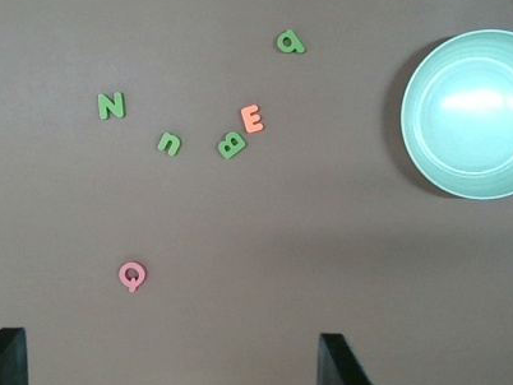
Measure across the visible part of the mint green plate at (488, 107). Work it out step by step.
Actual size ≈ 19.8 cm
Edges: (486, 29), (486, 198)
Apparent size = 198 - 29 = 169 px
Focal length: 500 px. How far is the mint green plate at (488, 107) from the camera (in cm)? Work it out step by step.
Depth = focal length * actual size / apparent size = 500 * 19.8 / 169 = 58.6 cm
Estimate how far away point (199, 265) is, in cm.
63.1
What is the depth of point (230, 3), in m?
0.60
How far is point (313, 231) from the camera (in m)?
0.62
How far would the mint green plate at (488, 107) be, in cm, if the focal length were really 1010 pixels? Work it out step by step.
Depth = focal length * actual size / apparent size = 1010 * 19.8 / 169 = 118.3 cm
